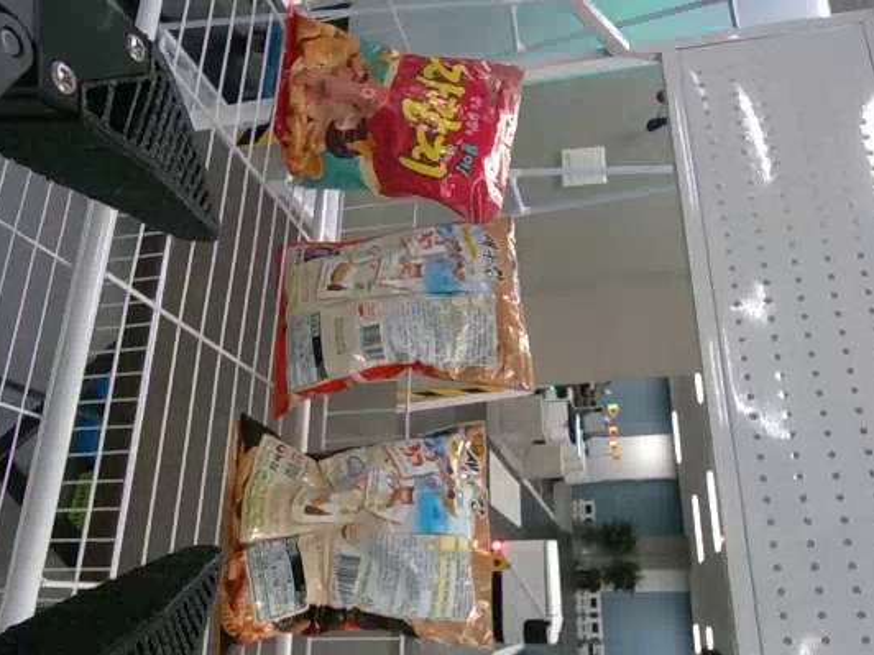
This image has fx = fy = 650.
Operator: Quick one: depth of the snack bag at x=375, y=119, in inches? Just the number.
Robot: 22.1
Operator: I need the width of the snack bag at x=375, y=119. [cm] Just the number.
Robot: 12.6
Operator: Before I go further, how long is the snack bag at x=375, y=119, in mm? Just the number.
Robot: 210
